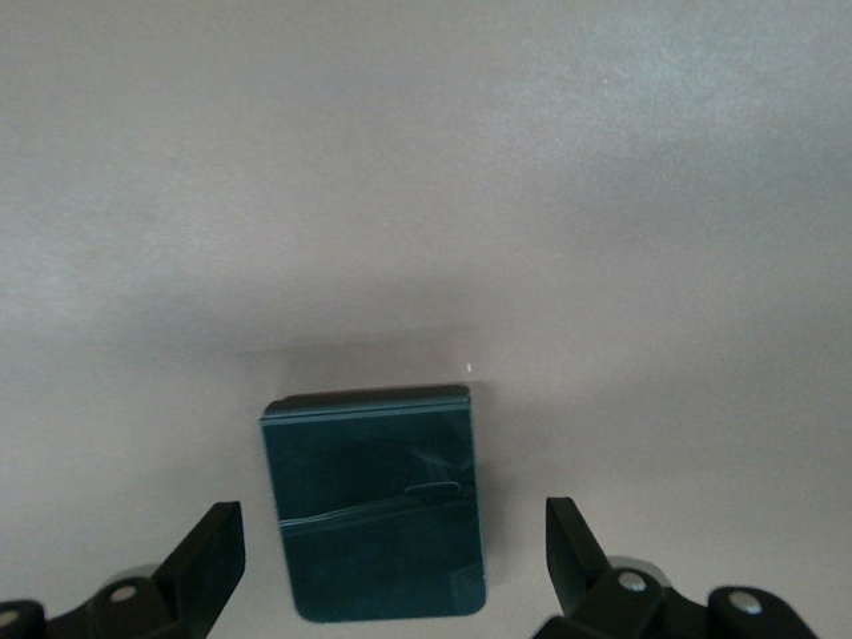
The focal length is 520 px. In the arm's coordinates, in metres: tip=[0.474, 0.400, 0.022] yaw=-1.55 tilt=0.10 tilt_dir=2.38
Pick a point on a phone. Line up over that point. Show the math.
Phone: at (378, 501)
Spot straight below the gripper: (399, 489)
Offset right in the image ≈ -0.007 m
Offset up in the image ≈ -0.005 m
Image right, in the arm's axes = (cos(yaw), sin(yaw)) = (cos(-1.55), sin(-1.55)) = (0.021, -1.000)
Image up, in the arm's axes = (-sin(yaw), cos(yaw)) = (1.000, 0.021)
Move = offset right · image right + offset up · image up = -0.007 · (0.021, -1.000) + (-0.005) · (1.000, 0.021) = (-0.005, 0.007) m
New position = tip + move = (0.474, 0.400) + (-0.005, 0.007) = (0.469, 0.407) m
Length of the move = √((-0.005)² + 0.007²) = 0.009 m
Lined up before moving (within 0.02 m)? 0.009 < 0.02, so yes
